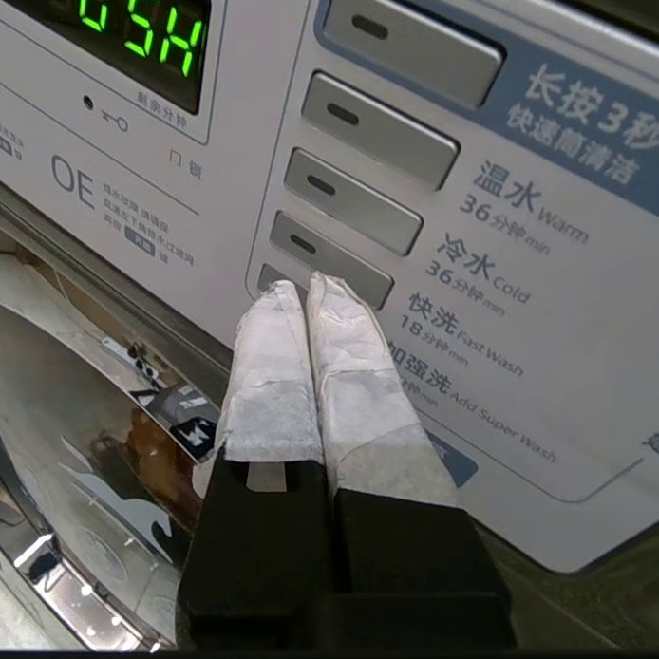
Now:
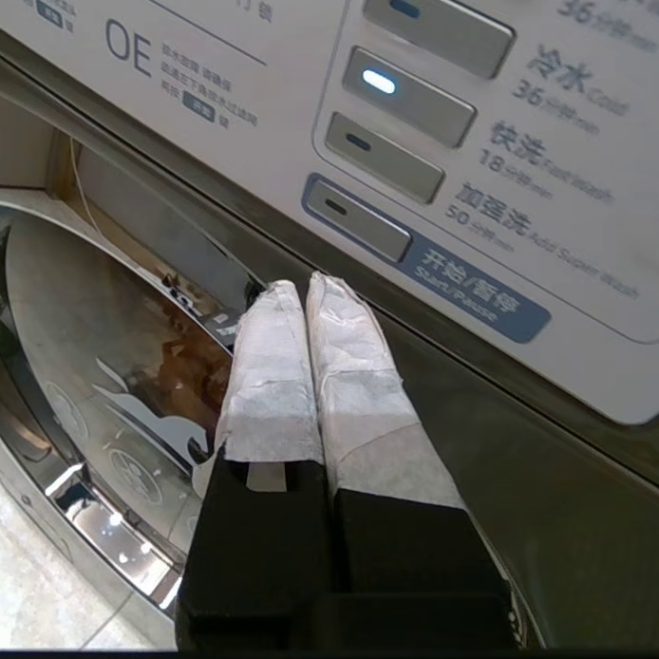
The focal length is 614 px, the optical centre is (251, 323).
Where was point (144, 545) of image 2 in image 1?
[114, 618]
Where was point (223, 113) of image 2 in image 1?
[162, 250]
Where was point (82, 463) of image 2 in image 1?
[51, 534]
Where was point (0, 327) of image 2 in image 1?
out of view
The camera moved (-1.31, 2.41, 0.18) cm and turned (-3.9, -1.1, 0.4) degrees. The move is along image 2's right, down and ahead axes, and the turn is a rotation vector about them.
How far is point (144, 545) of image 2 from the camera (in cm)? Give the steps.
Same point in image 1: (114, 618)
Lens distortion: small
Without the rotation = (114, 618) rotated by (3.9, 1.1, -0.4) degrees = (132, 568)
Shift in y = 568 - 545 = 23 px
Pixels from centre = 568 - 323 = 245 px
Depth = (focal length · move down - pixels from centre · move ahead) / shift = (614 · 2.41 - 245 · 0.18) / 23 = (1479.74 - 44.1) / 23 = 1435.64 / 23 = 62.4 cm
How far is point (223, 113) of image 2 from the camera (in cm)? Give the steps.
Same point in image 1: (162, 250)
Lens distortion: small
Without the rotation = (162, 250) rotated by (3.9, 1.1, -0.4) degrees = (172, 208)
Shift in y = 208 - 113 = 95 px
Pixels from centre = 208 - 323 = -115 px
Depth = (focal length · move down - pixels from centre · move ahead) / shift = (614 · 2.41 - (-115) · 0.18) / 95 = (1479.74 - (-20.7)) / 95 = 1500.44 / 95 = 15.8 cm
